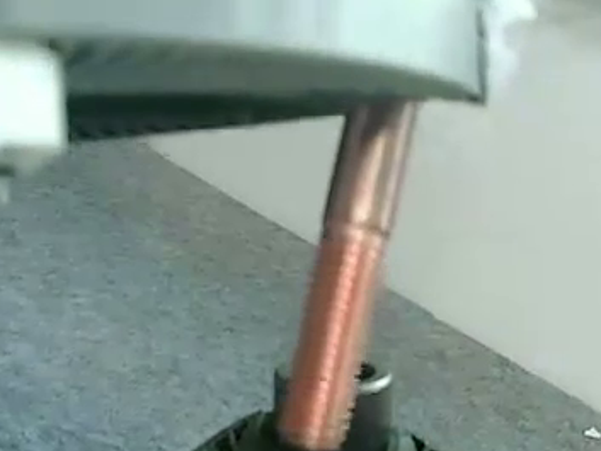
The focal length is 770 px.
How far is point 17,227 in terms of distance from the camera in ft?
1.698

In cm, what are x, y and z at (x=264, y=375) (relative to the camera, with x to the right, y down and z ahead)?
(-2.0, 8.1, 41.3)

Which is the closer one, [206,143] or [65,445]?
[65,445]

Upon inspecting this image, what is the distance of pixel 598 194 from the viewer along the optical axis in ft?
1.497

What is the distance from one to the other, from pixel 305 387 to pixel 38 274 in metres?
0.393

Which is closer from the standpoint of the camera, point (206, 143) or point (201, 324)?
point (201, 324)

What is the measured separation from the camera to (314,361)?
3.99 inches

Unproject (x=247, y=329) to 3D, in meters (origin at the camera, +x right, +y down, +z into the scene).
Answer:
(-0.032, 0.062, 0.459)

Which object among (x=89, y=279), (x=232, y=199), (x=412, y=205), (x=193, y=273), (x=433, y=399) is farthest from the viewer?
(x=232, y=199)

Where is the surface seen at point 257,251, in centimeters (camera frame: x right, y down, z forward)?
(-3.2, 1.9, 57.9)

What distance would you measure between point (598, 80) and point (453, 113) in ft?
0.336

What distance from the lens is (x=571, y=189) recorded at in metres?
0.468

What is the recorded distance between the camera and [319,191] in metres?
0.612

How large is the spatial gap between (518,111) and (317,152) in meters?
0.175

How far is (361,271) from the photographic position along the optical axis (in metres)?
0.101

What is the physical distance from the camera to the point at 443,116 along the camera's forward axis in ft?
1.735

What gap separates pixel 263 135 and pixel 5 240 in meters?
0.231

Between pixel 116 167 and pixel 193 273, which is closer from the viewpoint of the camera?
pixel 193 273

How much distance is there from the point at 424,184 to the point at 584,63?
13.7cm

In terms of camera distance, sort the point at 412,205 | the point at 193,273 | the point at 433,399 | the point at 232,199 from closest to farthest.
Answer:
the point at 433,399 < the point at 193,273 < the point at 412,205 < the point at 232,199

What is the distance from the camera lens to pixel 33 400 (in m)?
0.349

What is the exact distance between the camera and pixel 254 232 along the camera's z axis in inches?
24.10

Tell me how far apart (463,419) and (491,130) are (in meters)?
0.195
